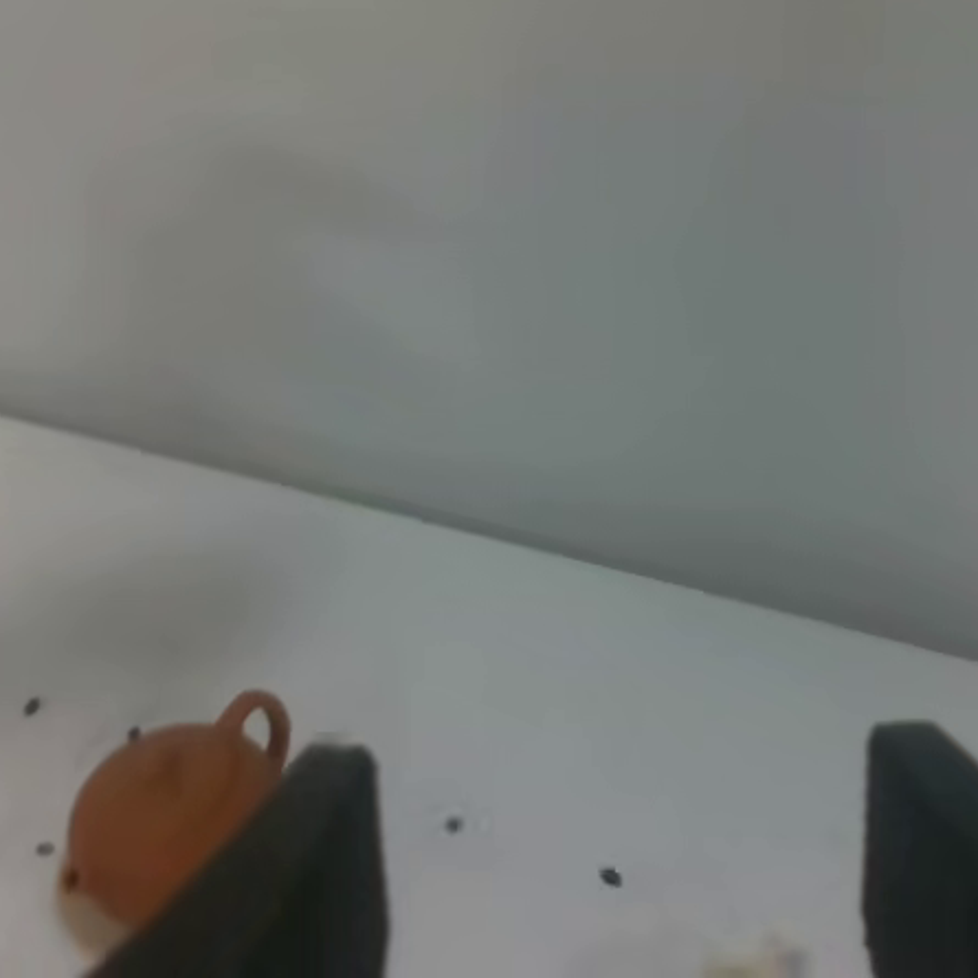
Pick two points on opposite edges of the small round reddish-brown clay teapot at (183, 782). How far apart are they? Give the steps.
Actual span ≈ 12.0 cm
Endpoints: (77, 889), (271, 695)
Span in pixels = √((271 - 77)² + (889 - 695)²) = 274 px
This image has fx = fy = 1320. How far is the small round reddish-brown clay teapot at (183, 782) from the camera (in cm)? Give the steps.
Depth = focal length × actual span / span in pixels = 1320 × 12.0 / 274 = 57.8 cm
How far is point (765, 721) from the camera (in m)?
0.661
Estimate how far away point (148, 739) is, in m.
0.570
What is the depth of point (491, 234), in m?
0.703
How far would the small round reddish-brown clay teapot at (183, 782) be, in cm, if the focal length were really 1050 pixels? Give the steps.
Depth = focal length × actual span / span in pixels = 1050 × 12.0 / 274 = 46.0 cm
